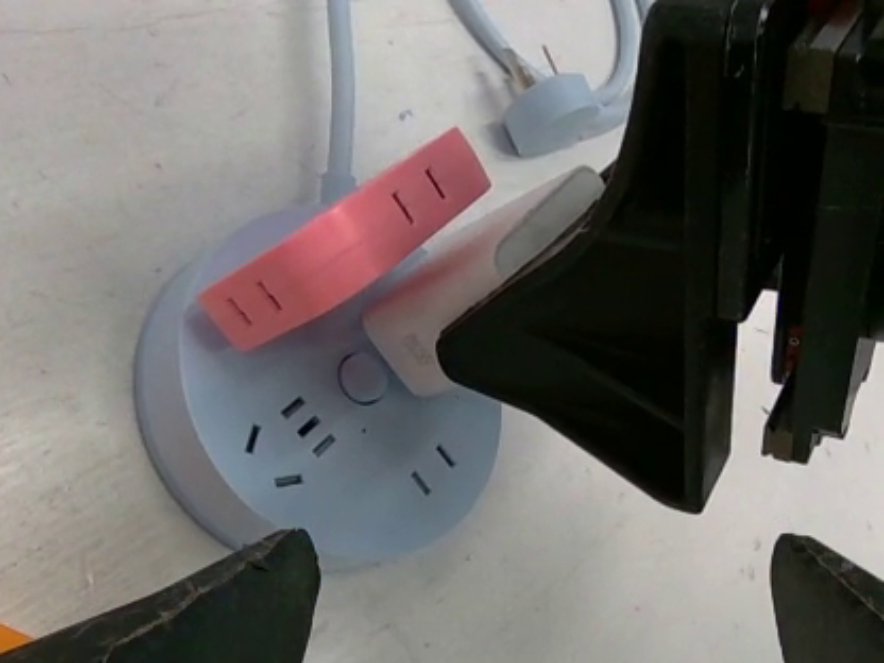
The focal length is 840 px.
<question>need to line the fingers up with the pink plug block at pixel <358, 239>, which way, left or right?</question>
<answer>Left</answer>
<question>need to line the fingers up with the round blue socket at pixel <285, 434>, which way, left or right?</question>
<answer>Left</answer>
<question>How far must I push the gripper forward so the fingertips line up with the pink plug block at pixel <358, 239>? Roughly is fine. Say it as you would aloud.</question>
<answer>Six centimetres</answer>
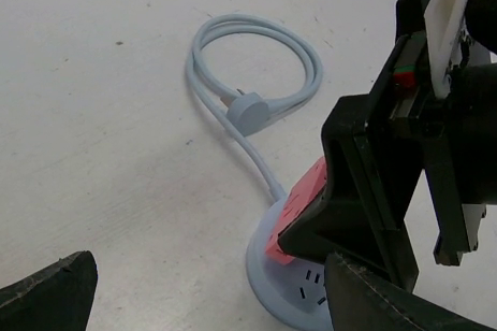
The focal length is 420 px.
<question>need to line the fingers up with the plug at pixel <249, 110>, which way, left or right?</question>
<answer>Right</answer>
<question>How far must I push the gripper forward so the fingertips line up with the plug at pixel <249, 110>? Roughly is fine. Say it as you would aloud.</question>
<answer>Twenty-one centimetres</answer>
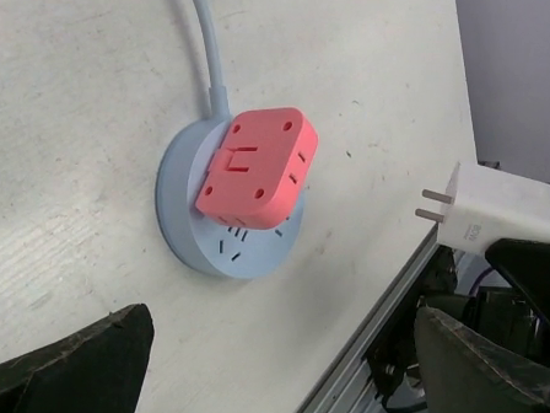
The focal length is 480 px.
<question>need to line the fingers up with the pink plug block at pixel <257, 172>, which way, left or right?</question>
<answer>Left</answer>
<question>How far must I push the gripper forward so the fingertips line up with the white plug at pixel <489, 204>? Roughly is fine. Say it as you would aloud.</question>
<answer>Ten centimetres</answer>
